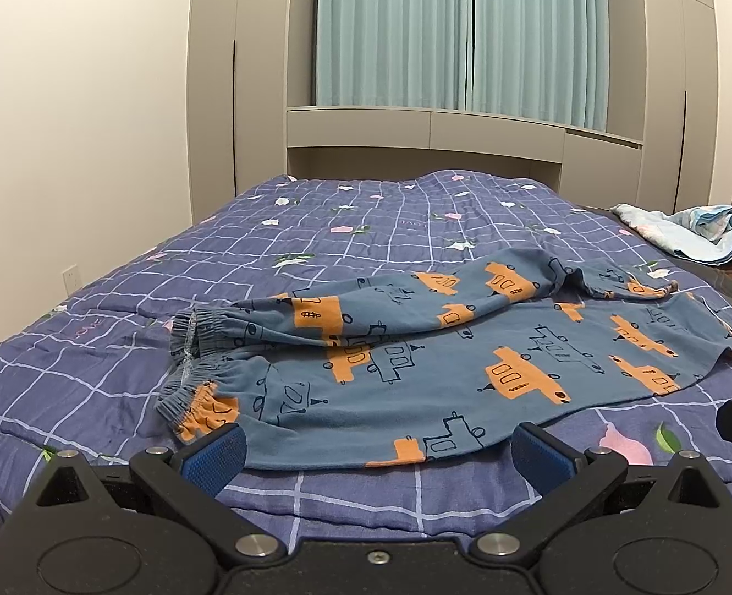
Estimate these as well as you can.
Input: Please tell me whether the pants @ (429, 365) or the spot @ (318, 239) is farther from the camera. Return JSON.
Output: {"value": "spot @ (318, 239)"}
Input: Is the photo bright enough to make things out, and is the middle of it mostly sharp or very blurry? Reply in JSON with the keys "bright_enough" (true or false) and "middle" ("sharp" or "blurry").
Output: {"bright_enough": true, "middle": "sharp"}
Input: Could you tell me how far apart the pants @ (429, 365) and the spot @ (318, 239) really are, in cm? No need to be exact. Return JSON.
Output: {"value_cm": 42}
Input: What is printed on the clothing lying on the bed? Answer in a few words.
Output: Orange and black-outlined cars
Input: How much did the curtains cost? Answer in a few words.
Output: Can't tell from the photo.
